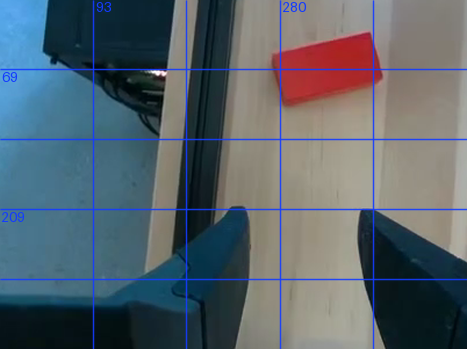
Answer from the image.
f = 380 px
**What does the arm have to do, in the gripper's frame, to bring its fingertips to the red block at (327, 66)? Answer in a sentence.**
The displacement from the fingertips to the red block at (327, 66) in the end-effector frame is 2.2 cm right, 3.2 cm up and 13.0 cm forward.

